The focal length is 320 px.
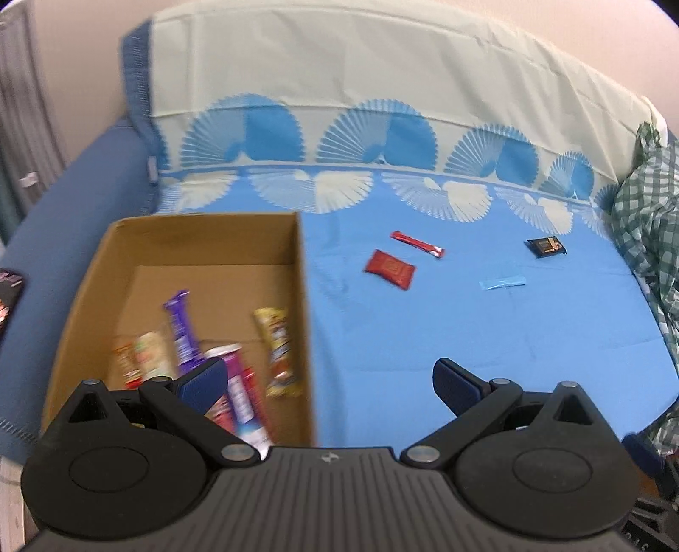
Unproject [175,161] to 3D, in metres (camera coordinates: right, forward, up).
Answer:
(-0.340, 0.586, 0.267)

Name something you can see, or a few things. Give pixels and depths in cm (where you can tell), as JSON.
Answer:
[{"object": "green checked cloth", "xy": [649, 221]}, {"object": "purple bar", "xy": [182, 335], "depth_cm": 36.4}, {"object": "pale blue strip", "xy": [502, 282], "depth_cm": 52.9}, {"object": "blue armrest", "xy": [63, 203]}, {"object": "flat red packet", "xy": [390, 268], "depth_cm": 51.7}, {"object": "blue sofa cover", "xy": [487, 331], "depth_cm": 46.0}]

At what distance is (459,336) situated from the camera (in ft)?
1.49

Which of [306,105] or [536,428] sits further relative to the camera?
[306,105]

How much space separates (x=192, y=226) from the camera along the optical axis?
405mm

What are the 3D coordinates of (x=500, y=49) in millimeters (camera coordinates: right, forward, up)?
(373, 479, 522)

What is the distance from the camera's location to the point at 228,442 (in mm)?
63

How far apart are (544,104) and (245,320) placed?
821 millimetres

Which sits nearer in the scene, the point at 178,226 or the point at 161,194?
the point at 178,226

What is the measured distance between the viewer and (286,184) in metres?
0.64

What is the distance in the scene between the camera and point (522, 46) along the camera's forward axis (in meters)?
0.47

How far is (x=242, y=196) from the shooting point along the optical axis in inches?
24.35

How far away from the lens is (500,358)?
43.2 centimetres

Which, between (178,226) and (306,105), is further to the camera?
(306,105)

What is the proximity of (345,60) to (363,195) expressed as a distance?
0.952ft

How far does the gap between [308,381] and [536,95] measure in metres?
0.79

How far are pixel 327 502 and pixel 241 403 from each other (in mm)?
304

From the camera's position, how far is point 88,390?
7.4 centimetres
